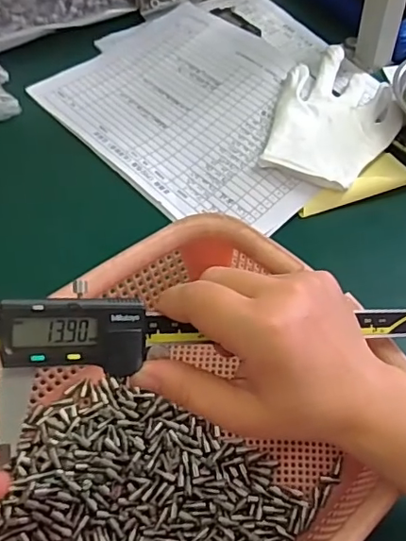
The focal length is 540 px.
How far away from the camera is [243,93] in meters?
0.55

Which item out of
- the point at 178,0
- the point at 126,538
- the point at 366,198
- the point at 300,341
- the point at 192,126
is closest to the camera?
the point at 300,341

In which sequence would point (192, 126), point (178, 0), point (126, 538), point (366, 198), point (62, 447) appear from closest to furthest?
point (126, 538)
point (62, 447)
point (366, 198)
point (192, 126)
point (178, 0)

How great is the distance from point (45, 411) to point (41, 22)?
443 mm

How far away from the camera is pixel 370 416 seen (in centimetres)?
23.9

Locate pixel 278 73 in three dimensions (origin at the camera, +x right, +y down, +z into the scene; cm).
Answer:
(7.9, -19.8, 55.0)

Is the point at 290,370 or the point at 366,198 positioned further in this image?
the point at 366,198

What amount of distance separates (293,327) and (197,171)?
0.31 m

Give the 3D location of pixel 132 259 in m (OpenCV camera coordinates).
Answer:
(-0.042, -0.006, 0.356)

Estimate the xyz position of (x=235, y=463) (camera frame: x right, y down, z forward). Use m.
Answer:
(0.022, 0.125, 0.342)

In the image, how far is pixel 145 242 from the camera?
0.36 m

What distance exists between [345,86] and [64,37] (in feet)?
1.02

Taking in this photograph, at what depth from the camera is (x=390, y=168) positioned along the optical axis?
1.621 feet

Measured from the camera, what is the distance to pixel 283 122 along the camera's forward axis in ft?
1.66

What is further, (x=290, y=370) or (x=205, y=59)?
(x=205, y=59)

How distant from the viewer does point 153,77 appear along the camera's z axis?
0.59 metres

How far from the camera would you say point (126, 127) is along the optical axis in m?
0.55

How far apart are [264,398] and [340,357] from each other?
1.59 inches

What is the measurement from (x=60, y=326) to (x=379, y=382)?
5.75 inches

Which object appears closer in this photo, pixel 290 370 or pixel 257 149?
pixel 290 370

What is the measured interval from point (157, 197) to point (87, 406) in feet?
0.66

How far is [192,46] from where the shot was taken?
0.61 metres

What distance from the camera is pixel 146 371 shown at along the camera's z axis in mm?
244
